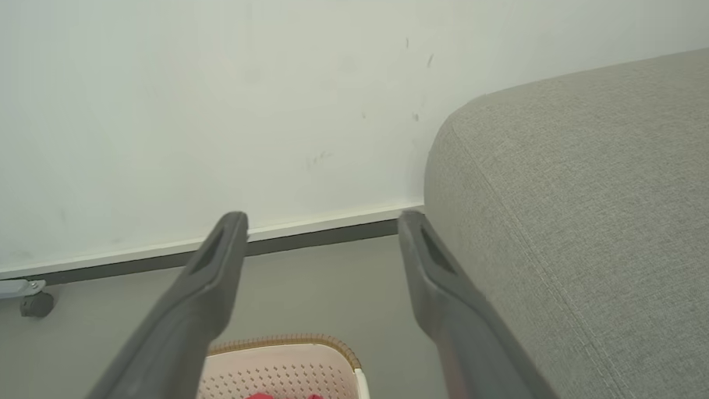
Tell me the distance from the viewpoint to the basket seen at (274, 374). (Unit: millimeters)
507 mm.

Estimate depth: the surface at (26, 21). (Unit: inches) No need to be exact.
23 in.

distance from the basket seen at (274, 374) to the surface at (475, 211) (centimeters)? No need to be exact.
35 cm.

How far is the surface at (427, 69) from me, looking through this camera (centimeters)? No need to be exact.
64 cm.

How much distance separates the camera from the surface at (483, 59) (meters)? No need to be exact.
0.63 m.

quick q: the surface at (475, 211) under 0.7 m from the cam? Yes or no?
Yes.

